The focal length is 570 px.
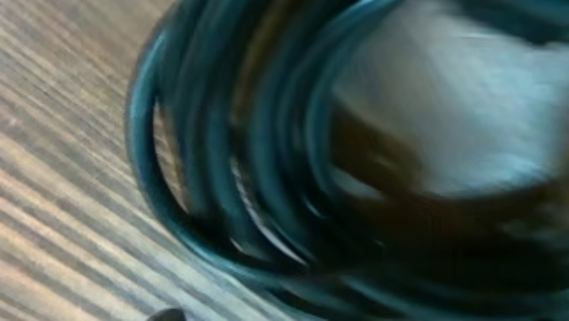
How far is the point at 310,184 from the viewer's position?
0.102 m

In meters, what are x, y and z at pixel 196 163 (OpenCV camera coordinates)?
(-0.014, 0.000, 0.098)

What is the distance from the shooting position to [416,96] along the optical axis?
9.3 centimetres

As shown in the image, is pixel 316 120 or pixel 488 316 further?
pixel 488 316

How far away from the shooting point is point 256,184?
0.101 meters

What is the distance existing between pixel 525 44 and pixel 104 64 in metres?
0.066

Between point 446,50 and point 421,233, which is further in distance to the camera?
point 421,233

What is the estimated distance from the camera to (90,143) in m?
0.099

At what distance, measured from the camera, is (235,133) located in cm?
9.5

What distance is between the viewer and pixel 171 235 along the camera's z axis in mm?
110

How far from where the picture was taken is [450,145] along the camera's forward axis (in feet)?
0.325

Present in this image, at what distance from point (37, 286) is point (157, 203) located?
0.031 meters

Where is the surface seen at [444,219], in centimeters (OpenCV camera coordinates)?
(3.1, 1.1, 10.8)

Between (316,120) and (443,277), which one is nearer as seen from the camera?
(316,120)

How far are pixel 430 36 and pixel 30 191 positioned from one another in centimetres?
7.2

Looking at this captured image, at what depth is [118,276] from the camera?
0.115m

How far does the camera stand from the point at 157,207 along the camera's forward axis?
10.6cm

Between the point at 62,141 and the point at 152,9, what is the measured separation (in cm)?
2.8

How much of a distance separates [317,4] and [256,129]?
0.91 inches

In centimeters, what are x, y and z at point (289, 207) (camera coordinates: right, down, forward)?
(0.1, 0.8, 10.4)
